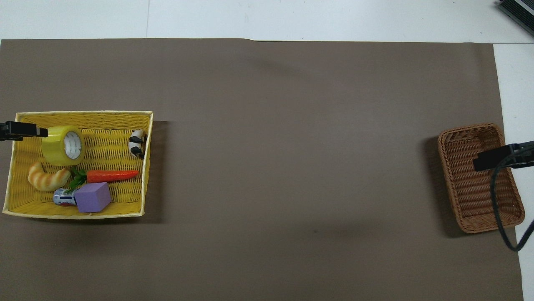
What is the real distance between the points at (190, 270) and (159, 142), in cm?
38.9
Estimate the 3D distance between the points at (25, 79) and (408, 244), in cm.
129.6
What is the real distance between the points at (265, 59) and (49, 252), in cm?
85.7
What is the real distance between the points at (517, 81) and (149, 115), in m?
1.160
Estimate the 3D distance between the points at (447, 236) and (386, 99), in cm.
45.1
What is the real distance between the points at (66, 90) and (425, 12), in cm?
119.1
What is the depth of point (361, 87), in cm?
91.7
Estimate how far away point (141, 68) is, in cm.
91.5
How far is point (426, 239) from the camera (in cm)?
85.2
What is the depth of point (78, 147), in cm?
84.5
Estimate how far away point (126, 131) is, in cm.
87.3
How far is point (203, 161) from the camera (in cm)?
87.7
